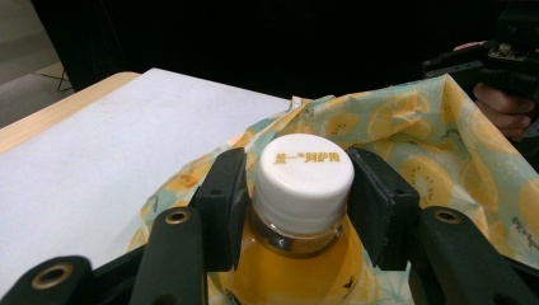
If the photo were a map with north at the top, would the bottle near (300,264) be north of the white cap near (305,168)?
no

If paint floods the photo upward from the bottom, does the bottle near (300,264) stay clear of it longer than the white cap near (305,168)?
no

